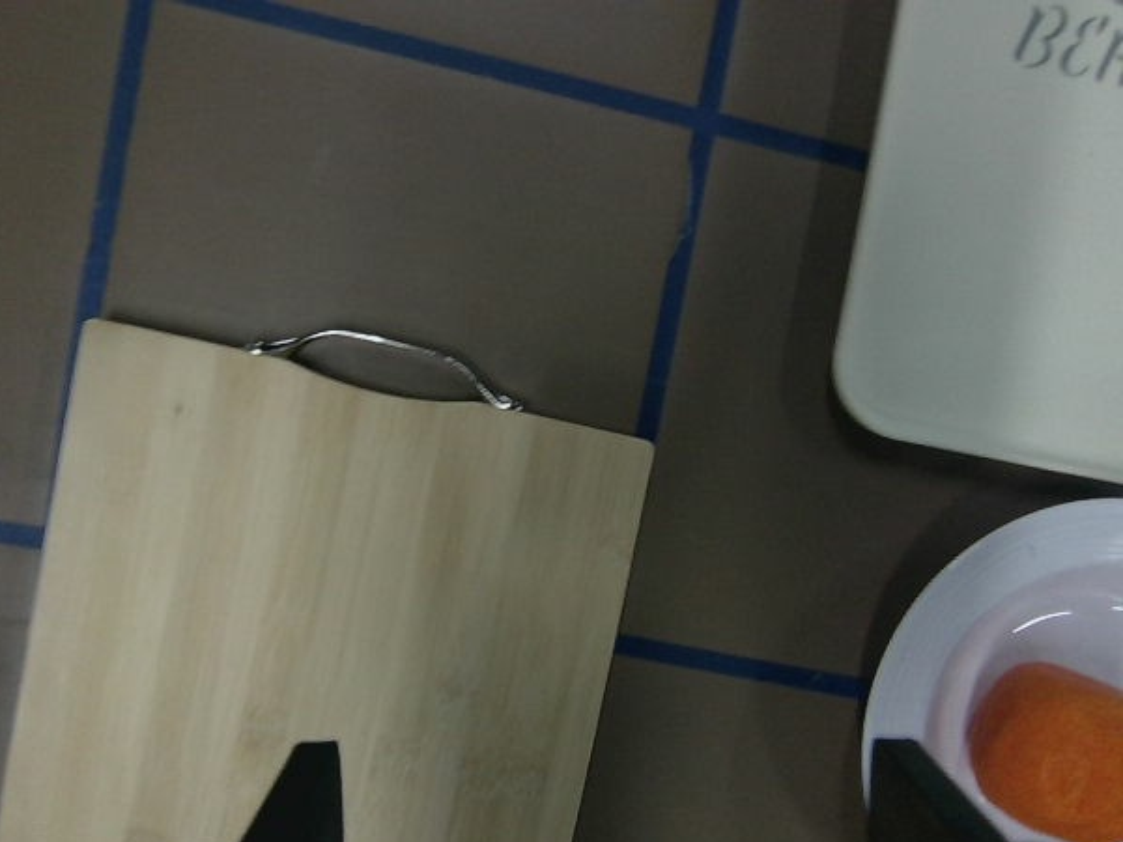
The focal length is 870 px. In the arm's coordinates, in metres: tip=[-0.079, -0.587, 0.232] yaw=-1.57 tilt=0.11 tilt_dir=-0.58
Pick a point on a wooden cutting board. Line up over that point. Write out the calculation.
Wooden cutting board: pixel (294, 555)
Spot straight below the gripper: (533, 572)
Gap right in the picture ≈ -0.102 m
Gap up in the picture ≈ 0.011 m
Picture right, in the arm's axes = (cos(yaw), sin(yaw)) = (cos(-1.57), sin(-1.57)) = (0.001, -1.000)
Picture up, in the arm's axes = (-sin(yaw), cos(yaw)) = (1.000, 0.001)
Move = gap right × picture right + gap up × picture up = -0.102 × (0.001, -1.000) + 0.011 × (1.000, 0.001) = (0.011, 0.102) m
Goal = tip + move = (-0.079, -0.587) + (0.011, 0.102) = (-0.068, -0.485) m
Distance to move = √(0.011² + 0.102²) = 0.103 m
Lined up before the move (within 0.02 m)? 0.103 ≥ 0.02, so no
